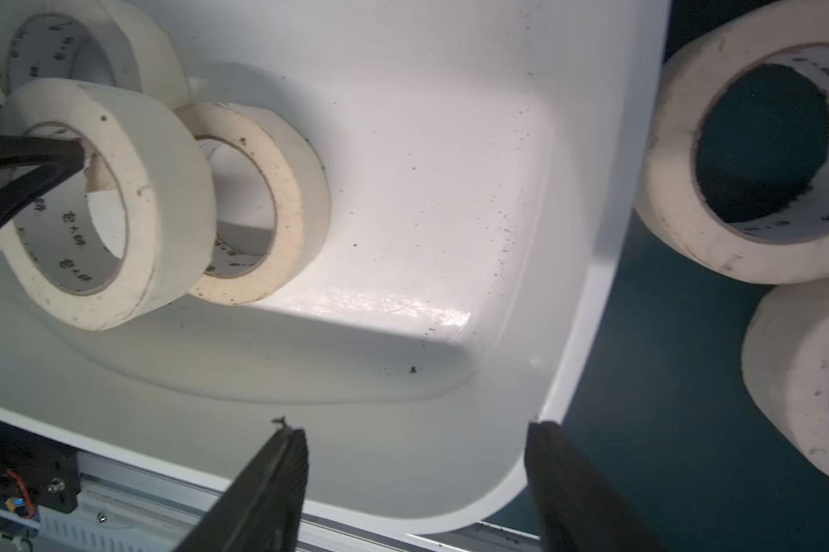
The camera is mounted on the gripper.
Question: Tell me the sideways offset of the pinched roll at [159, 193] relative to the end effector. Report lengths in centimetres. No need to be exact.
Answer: left 12 centimetres

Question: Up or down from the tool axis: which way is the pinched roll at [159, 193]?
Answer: up

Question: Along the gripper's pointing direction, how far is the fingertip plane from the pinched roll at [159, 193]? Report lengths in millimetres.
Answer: 107 millimetres

